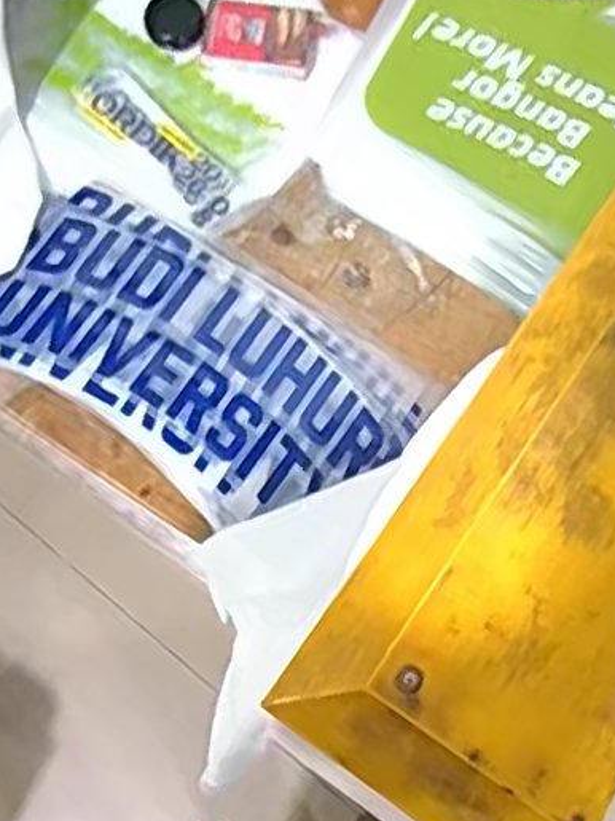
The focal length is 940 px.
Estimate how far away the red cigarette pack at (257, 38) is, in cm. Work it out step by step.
Edges: (207, 9), (327, 33)
Physical size ≈ 9.8 cm
Size in pixels = sqrt((327 - 207)^2 + (33 - 9)^2) = 122 px
Distance = focal length * physical size / size in pixels = 940 * 9.8 / 122 = 75.5 cm
